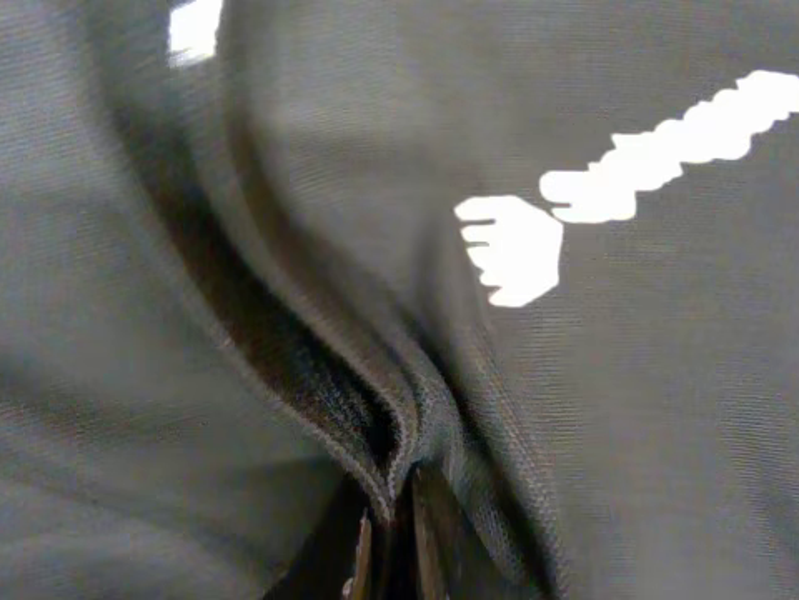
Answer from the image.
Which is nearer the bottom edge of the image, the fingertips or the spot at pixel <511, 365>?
the fingertips

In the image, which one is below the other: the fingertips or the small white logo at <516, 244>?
the fingertips

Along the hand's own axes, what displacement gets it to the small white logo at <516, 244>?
right 26mm; up 34mm; forward 37mm

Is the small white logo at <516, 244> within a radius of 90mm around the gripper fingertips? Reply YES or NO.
YES

